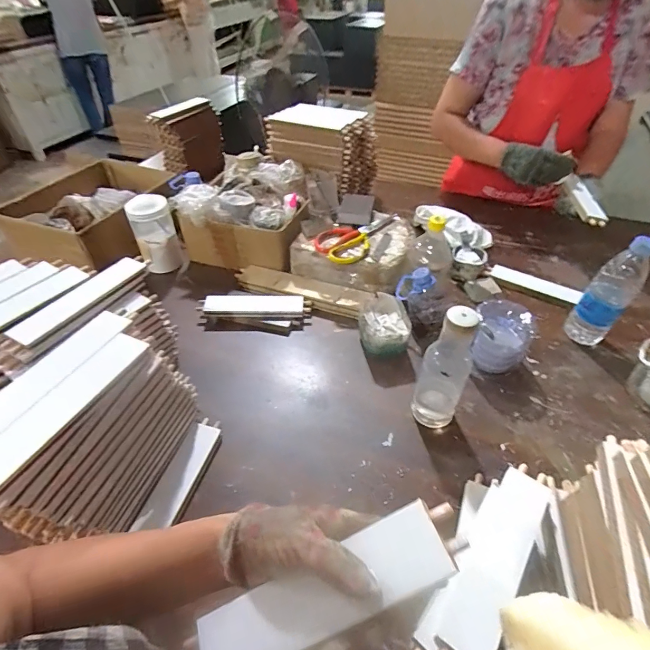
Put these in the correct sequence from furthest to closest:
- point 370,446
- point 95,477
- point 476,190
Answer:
point 476,190 > point 370,446 > point 95,477

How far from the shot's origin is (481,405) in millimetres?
630

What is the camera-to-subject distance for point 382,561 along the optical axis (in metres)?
0.257

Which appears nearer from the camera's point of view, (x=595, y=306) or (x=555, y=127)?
(x=595, y=306)

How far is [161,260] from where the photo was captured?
85.0 cm

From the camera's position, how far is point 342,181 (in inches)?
39.01

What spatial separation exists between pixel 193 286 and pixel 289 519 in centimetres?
65.6

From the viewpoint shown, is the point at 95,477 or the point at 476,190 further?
the point at 476,190

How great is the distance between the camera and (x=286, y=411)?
2.050 feet

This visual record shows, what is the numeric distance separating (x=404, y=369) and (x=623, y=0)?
3.023 feet

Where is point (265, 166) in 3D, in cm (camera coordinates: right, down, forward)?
(-14.6, -38.6, 94.8)

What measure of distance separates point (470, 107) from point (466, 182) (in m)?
0.185

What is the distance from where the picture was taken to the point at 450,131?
3.107 ft

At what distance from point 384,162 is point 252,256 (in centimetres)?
134.4

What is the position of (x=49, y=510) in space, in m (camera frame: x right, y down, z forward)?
(-0.262, 0.177, 0.371)

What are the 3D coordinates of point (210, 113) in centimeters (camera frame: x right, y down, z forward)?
(-34.0, -62.8, 115.5)

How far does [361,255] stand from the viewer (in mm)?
768

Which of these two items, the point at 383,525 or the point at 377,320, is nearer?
the point at 383,525

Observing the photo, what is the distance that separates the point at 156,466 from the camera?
0.518 m

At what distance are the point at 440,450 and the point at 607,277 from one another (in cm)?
40.2

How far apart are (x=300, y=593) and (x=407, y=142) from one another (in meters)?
1.950

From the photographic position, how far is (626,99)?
0.927 m

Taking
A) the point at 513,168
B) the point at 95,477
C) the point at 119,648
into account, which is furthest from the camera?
the point at 513,168
